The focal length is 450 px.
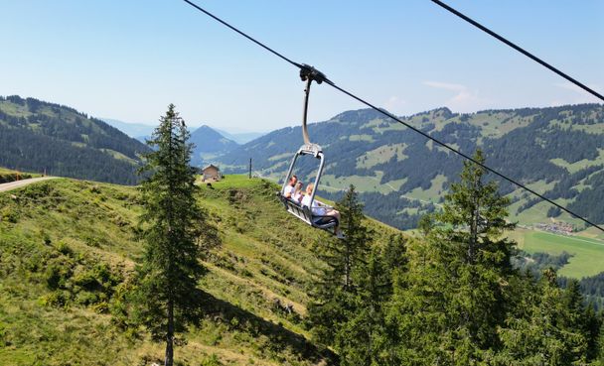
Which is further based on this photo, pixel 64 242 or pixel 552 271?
pixel 552 271

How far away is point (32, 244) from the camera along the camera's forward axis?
35969 millimetres

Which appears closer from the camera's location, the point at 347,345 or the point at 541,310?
the point at 541,310

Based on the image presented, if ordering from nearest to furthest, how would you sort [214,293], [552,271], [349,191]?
[349,191], [214,293], [552,271]

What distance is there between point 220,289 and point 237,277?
8.01m

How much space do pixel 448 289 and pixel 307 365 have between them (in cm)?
2110

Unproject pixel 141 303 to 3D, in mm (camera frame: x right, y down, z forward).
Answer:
(-10013, 7502, 28141)

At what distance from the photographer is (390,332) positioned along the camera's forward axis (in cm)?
3034

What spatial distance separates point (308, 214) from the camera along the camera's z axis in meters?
14.1

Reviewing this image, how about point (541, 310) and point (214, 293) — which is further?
point (214, 293)

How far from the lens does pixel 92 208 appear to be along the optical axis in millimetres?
51844

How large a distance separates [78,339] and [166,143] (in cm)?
1406

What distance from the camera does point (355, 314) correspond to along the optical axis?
106 ft

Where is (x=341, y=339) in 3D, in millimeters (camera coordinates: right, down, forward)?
(2994, 11977, 34406)

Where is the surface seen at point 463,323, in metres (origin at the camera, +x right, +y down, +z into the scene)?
(7.98, 6.97, 22.28)

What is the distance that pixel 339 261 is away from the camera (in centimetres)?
3784

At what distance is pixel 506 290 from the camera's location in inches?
890

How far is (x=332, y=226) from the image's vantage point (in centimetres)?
1530

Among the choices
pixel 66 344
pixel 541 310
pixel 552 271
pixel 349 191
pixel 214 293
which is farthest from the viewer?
pixel 552 271

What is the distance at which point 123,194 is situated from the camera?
66.8 m

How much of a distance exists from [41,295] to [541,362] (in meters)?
31.6

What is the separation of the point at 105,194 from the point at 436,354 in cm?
5413

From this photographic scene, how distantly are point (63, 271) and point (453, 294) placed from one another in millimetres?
29070
